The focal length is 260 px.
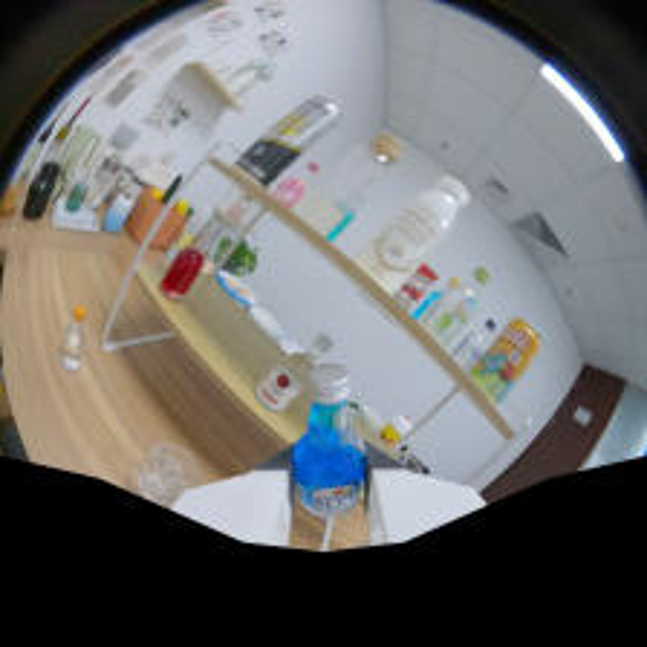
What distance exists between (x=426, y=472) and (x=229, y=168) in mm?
898

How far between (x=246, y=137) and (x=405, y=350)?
1917 millimetres

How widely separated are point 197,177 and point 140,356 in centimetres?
108.3

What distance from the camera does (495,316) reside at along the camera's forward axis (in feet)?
6.173

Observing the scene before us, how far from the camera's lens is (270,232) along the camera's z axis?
82.41 inches

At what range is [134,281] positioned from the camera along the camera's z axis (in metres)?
0.476

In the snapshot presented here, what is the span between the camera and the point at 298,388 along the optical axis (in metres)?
0.254

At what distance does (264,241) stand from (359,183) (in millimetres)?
2057

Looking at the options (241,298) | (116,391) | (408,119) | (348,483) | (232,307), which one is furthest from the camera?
(408,119)

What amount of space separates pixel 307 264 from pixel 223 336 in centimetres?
184.3

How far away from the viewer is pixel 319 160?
1.722 meters

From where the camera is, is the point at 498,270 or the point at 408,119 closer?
the point at 408,119

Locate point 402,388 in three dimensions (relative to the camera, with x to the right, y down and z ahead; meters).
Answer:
(0.680, 0.544, 2.050)

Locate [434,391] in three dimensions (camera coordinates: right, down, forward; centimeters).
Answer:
(97.2, 58.0, 201.1)

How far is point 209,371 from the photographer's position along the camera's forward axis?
24.3 cm

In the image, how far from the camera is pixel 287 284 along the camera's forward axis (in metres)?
2.114

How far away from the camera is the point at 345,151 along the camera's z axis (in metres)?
1.865

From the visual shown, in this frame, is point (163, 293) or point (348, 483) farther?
point (163, 293)

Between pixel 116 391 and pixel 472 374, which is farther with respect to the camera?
pixel 116 391

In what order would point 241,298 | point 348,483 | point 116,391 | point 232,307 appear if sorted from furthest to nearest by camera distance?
point 241,298 > point 232,307 > point 116,391 > point 348,483

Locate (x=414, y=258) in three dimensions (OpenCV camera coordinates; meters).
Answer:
(0.084, -0.062, 0.218)

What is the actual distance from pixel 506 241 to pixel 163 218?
100.72 inches

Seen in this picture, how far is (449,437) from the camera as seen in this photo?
2026 mm
